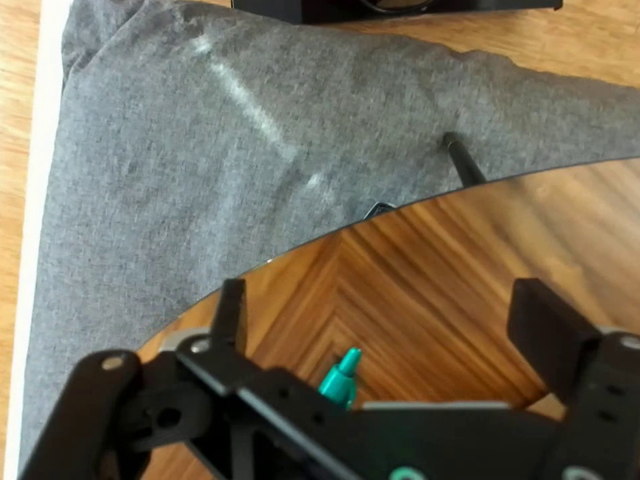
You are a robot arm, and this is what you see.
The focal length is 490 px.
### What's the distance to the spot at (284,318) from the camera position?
8 inches.

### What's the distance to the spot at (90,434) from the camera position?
3 inches.

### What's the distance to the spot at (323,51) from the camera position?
27 inches.

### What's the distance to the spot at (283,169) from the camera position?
25 inches.

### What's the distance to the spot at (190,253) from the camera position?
27 inches.

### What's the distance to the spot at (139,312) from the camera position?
28 inches.

